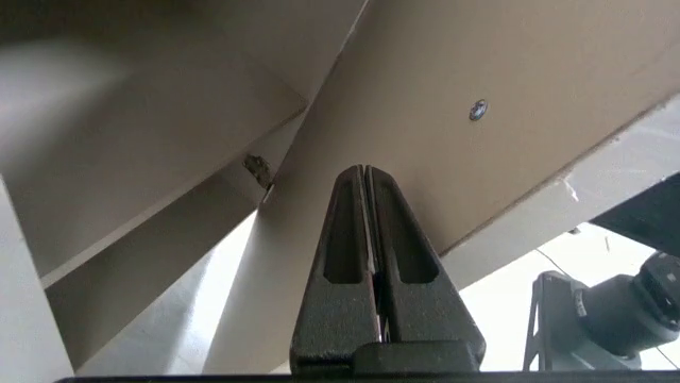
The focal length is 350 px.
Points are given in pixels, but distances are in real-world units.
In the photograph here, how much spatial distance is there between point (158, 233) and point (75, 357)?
0.20 m

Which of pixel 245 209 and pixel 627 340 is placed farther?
pixel 245 209

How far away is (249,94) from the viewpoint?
0.47 meters

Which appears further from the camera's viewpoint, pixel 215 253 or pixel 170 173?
pixel 215 253

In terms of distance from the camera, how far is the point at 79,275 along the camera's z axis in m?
0.48

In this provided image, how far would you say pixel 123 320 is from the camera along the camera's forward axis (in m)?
0.47

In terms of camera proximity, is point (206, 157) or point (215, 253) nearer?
point (206, 157)

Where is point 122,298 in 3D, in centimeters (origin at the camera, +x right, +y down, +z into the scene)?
(-30.6, 14.8, 48.7)

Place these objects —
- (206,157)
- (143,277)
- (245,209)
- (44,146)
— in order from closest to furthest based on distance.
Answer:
(44,146), (206,157), (143,277), (245,209)

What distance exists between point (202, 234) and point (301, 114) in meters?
0.27

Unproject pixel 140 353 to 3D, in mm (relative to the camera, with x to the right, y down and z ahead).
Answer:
(-330, 267, 573)

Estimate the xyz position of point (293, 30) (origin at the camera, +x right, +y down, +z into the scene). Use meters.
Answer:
(-0.059, -0.220, 0.461)

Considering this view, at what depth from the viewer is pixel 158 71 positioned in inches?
16.25

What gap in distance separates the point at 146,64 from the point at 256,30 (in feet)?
0.50

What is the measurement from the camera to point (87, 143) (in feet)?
1.05

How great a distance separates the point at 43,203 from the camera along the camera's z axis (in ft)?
0.89

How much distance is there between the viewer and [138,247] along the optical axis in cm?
53.6

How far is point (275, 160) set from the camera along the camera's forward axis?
0.60 metres

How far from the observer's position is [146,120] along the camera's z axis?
1.199ft

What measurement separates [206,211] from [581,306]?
0.58 m

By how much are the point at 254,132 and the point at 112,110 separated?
0.494 ft

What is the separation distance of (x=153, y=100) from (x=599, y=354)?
0.58 meters

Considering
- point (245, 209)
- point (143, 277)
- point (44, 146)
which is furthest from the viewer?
point (245, 209)
